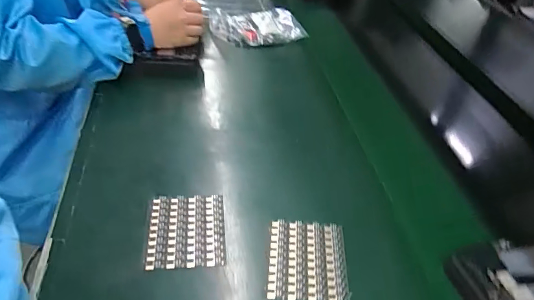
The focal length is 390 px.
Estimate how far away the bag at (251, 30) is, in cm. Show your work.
Edges: (209, 29), (303, 27)
Real size ≈ 19.2 cm
Size in the image = sqrt((303 - 209)^2 + (29 - 27)^2) = 94 px
Depth = focal length * real size / size in the image = 390 * 19.2 / 94 = 79.7 cm
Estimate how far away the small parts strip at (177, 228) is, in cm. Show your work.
Edges: (178, 197), (173, 269)
Real size ≈ 7.9 cm
Size in the image = sqrt((178 - 173)^2 + (269 - 197)^2) = 72 px
Depth = focal length * real size / size in the image = 390 * 7.9 / 72 = 42.8 cm
